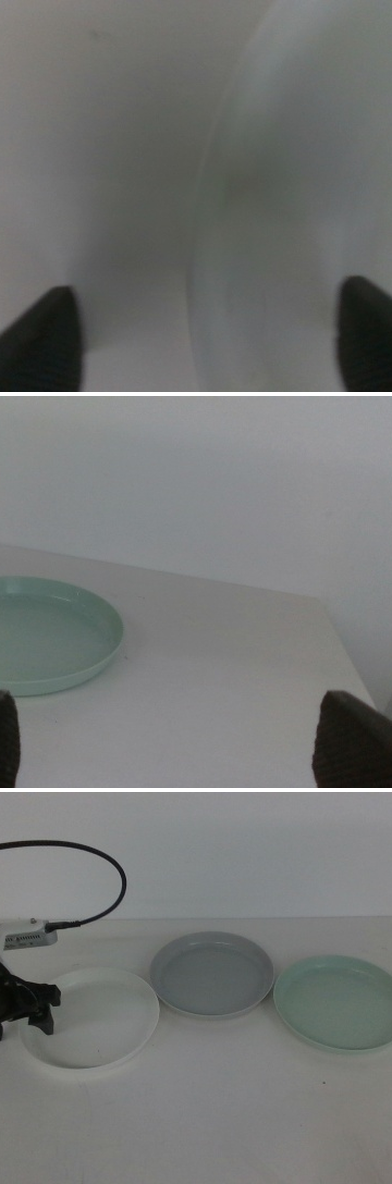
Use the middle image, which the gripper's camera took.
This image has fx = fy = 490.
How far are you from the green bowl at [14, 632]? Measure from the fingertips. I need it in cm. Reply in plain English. The Euclidean distance from the gripper fingertips to the green bowl at [14, 632] is 35.8 cm.
